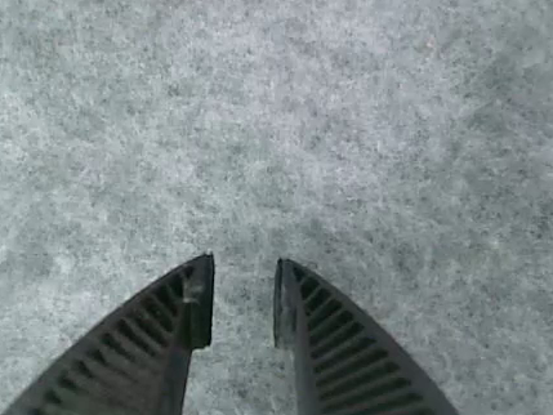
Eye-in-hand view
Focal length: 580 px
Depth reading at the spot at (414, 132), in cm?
16 centimeters

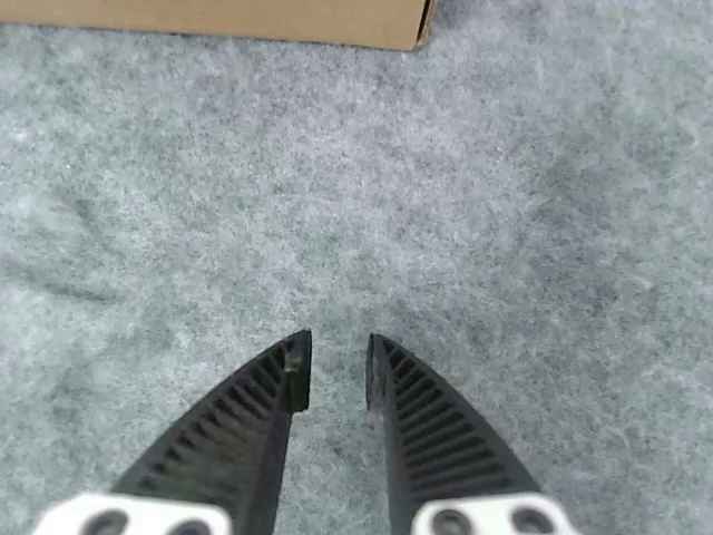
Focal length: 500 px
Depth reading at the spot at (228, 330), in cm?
15 centimeters

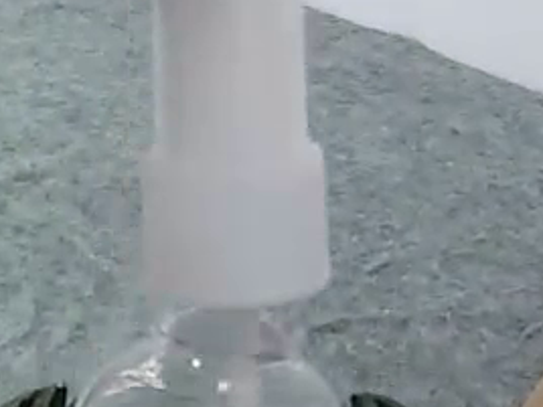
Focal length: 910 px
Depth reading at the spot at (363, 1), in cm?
53 centimeters

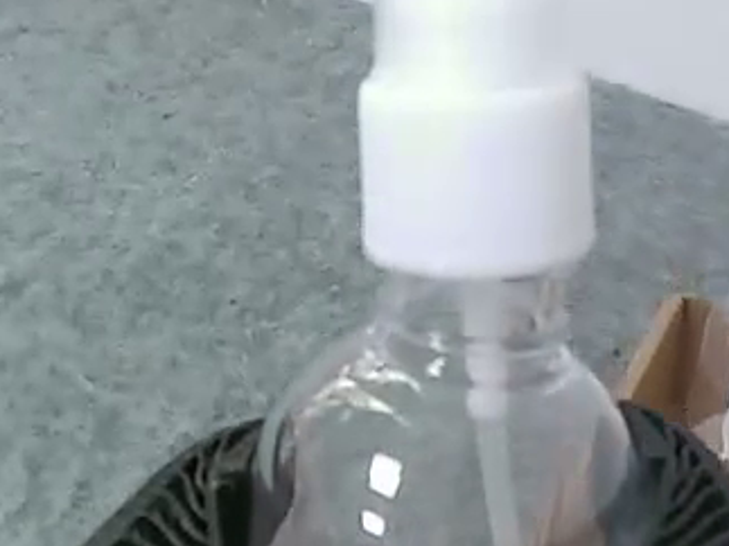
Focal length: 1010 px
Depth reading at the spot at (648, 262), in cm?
40 centimeters

